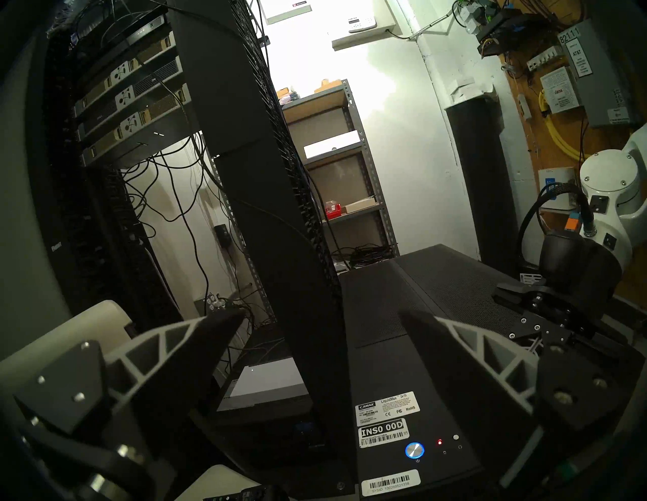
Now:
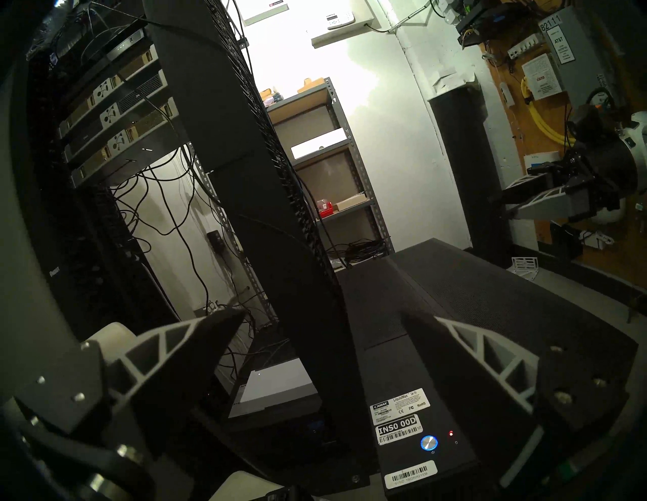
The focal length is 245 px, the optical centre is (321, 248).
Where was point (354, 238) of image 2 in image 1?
[361, 242]
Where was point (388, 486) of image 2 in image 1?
[365, 493]
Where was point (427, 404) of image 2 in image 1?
[416, 409]
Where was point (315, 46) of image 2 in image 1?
[335, 48]
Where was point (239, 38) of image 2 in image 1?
[260, 35]
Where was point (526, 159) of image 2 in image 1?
[540, 173]
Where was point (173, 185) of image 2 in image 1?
[183, 173]
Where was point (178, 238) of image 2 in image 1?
[183, 226]
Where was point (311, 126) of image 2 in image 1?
[325, 127]
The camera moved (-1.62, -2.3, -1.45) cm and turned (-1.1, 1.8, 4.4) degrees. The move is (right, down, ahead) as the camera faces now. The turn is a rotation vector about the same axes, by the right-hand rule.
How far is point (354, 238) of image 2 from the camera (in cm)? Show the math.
Match in image 1: (361, 242)
Lens distortion: small
Corrected for the turn = (361, 242) rotated by (1.1, -1.8, -4.4) degrees = (352, 235)
Shift in y = 235 - 238 = -3 px, too small to triangulate
Depth by eye ≈ 183.0 cm
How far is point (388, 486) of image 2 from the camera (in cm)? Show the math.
Match in image 1: (365, 493)
Lens distortion: too large to triangulate
Depth by eye ≈ 19.1 cm
